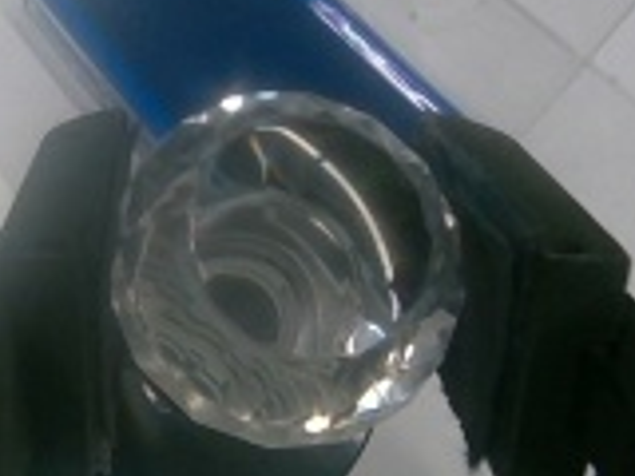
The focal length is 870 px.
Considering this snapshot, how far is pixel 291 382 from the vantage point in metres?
0.08

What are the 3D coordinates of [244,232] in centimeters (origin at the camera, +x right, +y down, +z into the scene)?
(-0.8, -0.1, 9.0)

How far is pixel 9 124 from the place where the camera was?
0.823 ft

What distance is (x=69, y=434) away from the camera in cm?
7.8

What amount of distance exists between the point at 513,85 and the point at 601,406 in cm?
23.6

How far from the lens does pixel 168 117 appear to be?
248 millimetres

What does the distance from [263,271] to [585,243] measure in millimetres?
31

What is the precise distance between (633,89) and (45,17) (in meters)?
0.20

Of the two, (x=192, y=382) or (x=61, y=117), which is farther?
(x=61, y=117)

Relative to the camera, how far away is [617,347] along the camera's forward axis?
0.08 m

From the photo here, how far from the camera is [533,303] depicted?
0.08 metres

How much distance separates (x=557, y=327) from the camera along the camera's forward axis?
8.1 centimetres

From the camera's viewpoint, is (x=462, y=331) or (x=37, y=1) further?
(x=37, y=1)

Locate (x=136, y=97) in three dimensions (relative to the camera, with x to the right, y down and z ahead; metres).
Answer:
(-0.054, -0.042, 0.249)

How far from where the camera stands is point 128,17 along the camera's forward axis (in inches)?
10.46

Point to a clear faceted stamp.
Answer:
(283,267)

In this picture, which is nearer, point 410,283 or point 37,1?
point 410,283

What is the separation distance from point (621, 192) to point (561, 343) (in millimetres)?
219
